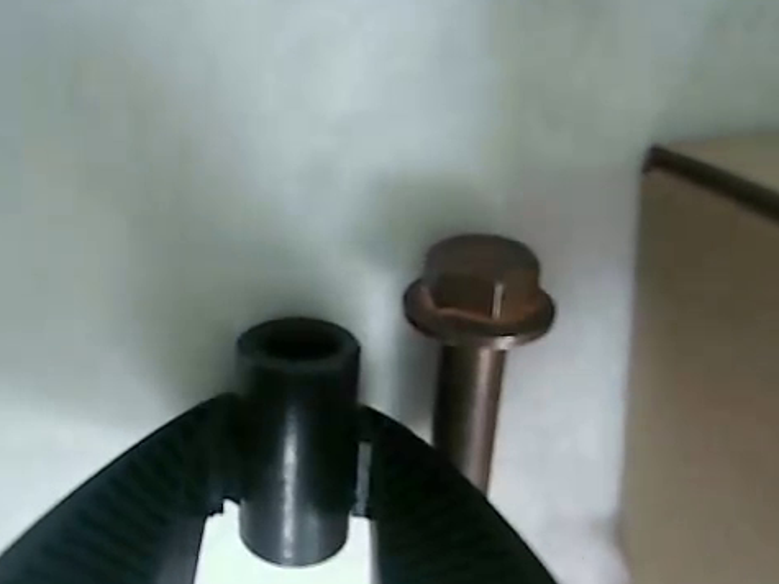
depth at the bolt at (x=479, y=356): 12.3 centimetres
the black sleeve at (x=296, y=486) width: 1.8 centimetres
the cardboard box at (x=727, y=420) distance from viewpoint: 11.9 centimetres
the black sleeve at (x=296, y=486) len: 4.4 centimetres
